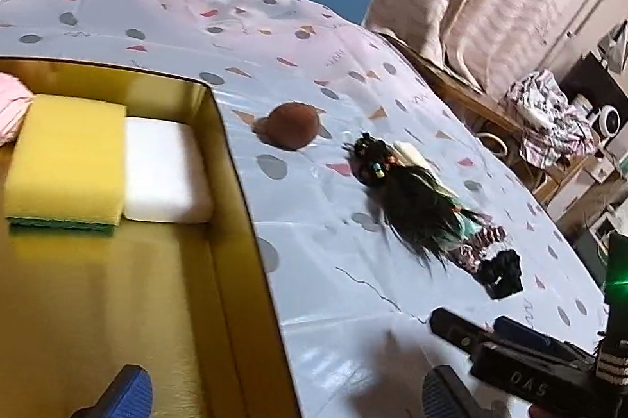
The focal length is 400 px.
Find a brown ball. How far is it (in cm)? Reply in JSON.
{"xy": [292, 125], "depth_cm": 35.9}
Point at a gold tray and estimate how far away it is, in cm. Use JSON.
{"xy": [260, 273], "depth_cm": 17.8}
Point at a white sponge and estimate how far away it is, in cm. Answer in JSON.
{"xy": [164, 180], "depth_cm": 23.7}
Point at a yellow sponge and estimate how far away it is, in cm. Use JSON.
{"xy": [68, 161], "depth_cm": 19.5}
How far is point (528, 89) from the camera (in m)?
1.539
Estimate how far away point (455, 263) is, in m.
0.389
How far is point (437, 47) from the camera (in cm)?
113.9
